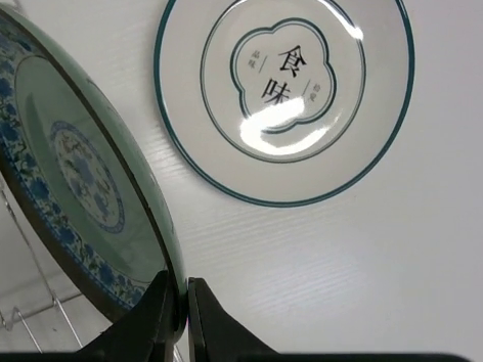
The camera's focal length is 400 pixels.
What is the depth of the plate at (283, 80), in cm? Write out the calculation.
Real size ≈ 20.4 cm
Edge pixels: (157, 92), (410, 92)
Size in the image = 410 - 157 = 253 px
Depth = focal length · real size / size in the image = 400 · 20.4 / 253 = 32.3 cm
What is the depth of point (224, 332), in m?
0.091
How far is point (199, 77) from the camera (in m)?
0.309
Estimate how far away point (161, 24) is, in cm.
29.2
